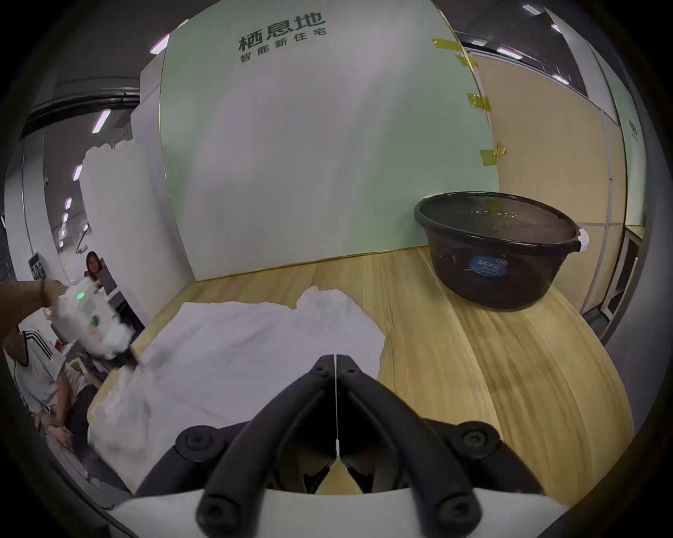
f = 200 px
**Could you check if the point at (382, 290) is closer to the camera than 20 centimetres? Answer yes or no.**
No.

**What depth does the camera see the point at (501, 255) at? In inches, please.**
It's 8.5 inches away.

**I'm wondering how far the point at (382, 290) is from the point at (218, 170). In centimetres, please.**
The distance is about 61.6 centimetres.

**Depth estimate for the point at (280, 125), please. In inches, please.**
18.1 inches from the camera.

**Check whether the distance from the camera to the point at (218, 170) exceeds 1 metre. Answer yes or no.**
No.

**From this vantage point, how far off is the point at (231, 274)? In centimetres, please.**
The point at (231, 274) sits about 67.1 centimetres away.

